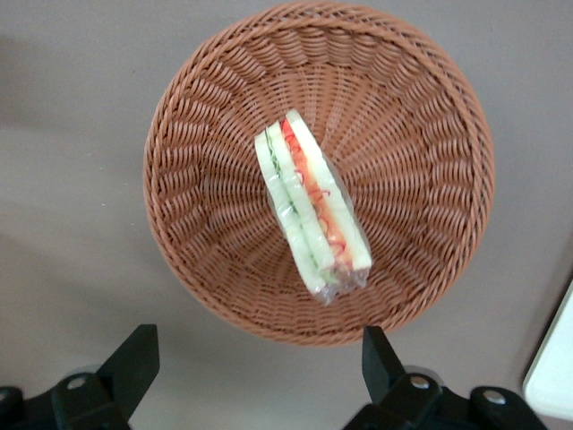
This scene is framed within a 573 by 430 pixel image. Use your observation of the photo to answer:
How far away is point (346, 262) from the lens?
0.768 ft

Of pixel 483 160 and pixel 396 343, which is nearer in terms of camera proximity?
pixel 483 160

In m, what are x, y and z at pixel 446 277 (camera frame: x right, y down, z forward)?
(0.137, 0.050, 0.302)

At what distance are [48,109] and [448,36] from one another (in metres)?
0.38

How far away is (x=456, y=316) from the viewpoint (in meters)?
0.37

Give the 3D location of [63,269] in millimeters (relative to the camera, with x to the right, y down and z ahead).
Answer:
(-256, 56, 392)

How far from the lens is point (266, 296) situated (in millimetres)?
356

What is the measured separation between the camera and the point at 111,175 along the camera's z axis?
0.35 m

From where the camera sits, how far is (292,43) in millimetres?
277

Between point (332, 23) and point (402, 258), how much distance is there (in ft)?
0.71

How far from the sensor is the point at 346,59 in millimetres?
294

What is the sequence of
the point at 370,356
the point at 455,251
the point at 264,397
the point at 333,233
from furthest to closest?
1. the point at 264,397
2. the point at 455,251
3. the point at 333,233
4. the point at 370,356

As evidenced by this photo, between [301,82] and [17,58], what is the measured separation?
270 mm

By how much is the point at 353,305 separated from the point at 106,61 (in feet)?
1.09

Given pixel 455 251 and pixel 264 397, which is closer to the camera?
pixel 455 251

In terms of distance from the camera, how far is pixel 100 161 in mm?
351

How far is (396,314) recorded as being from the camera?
12.47 inches
